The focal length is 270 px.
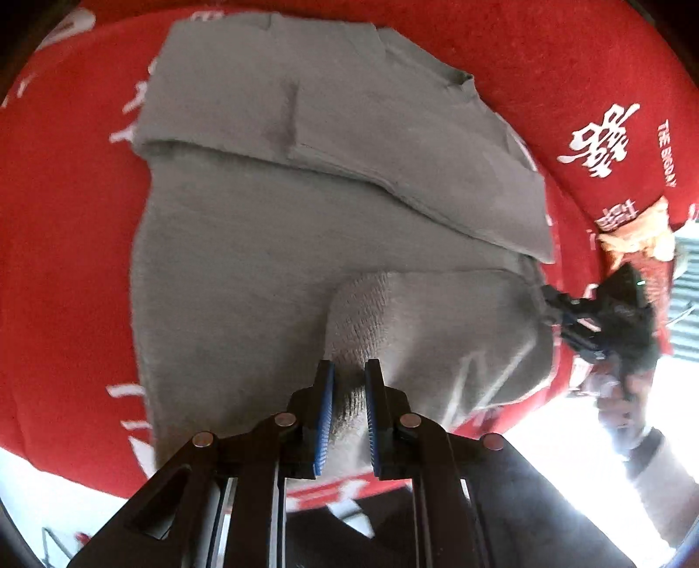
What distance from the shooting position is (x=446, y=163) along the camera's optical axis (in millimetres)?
202

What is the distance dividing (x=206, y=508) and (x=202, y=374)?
0.330 ft

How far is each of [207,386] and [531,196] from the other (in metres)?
0.401

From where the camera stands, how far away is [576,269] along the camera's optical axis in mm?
489

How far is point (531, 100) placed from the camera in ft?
0.759

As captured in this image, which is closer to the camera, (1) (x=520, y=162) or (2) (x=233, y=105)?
(2) (x=233, y=105)

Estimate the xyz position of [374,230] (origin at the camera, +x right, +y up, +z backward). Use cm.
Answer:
(1.5, 4.3, -17.3)

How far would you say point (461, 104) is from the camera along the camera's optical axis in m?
0.238

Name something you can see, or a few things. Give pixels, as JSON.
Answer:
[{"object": "red blanket", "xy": [65, 244]}, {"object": "orange cloth", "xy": [633, 236]}, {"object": "small grey knit garment", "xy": [271, 209]}]

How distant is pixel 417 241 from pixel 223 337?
142mm

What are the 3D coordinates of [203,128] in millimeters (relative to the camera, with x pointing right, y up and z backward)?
(-82, 93, -112)

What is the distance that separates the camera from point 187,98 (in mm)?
105

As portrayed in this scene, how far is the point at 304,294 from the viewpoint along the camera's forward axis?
0.157 metres

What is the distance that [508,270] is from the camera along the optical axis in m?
0.240

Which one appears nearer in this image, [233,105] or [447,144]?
[233,105]

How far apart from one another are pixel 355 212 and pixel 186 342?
0.429 feet

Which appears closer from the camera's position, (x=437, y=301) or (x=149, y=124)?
(x=149, y=124)

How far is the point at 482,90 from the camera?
0.842 feet
